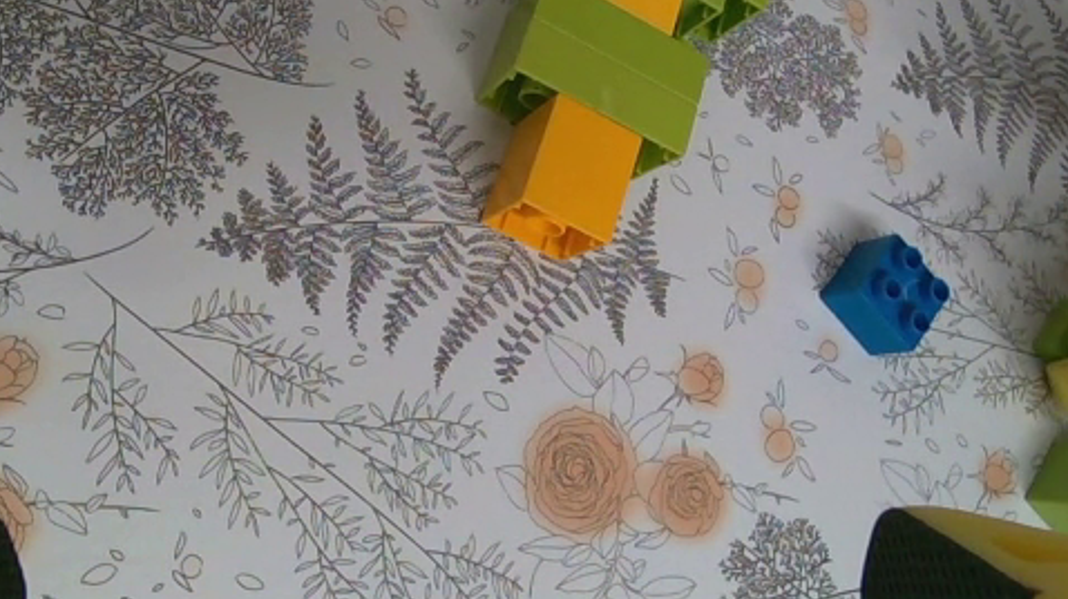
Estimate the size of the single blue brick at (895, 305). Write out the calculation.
Physical span ≈ 3.9 cm
Edges: (849, 253), (924, 337)
Span in pixels = sqrt((924 - 849)^2 + (337 - 253)^2) = 113 px
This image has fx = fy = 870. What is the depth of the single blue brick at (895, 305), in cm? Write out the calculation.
Distance from the camera = focal length * physical span / span in pixels = 870 * 3.9 / 113 = 30.0 cm
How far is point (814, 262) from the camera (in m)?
0.327
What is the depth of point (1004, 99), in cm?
38.2
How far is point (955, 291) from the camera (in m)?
0.348
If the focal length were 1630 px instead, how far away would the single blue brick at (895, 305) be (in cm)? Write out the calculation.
Distance from the camera = focal length * physical span / span in pixels = 1630 * 3.9 / 113 = 56.3 cm
